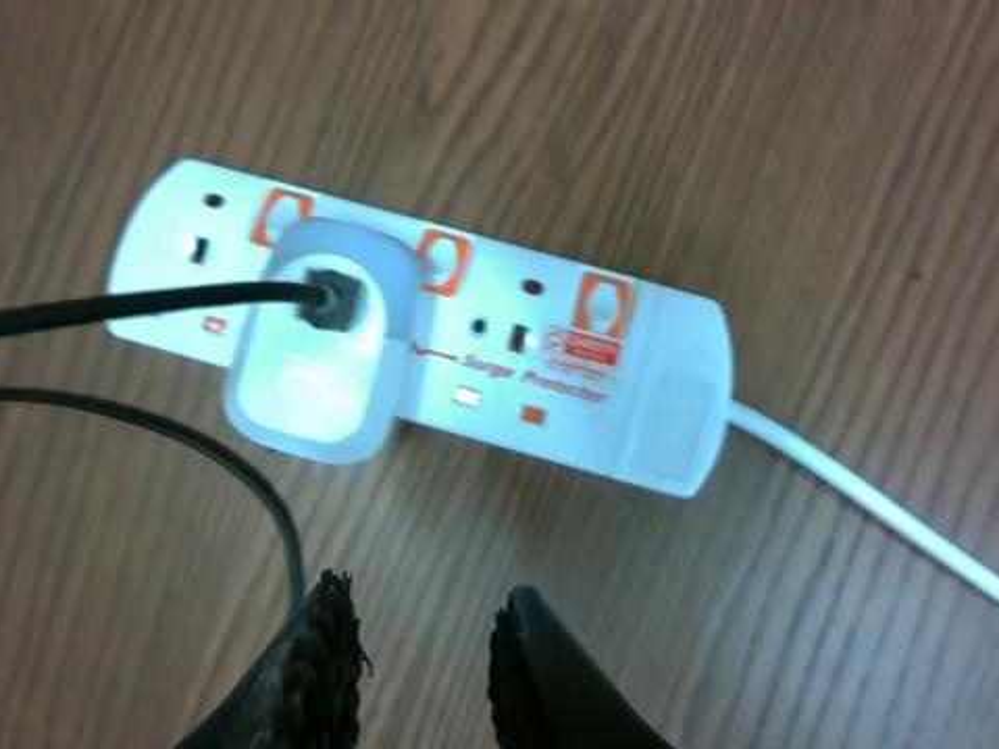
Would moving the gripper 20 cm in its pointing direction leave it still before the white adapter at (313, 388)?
No.
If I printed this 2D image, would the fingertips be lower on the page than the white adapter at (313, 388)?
Yes.
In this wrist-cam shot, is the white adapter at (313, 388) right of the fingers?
No.
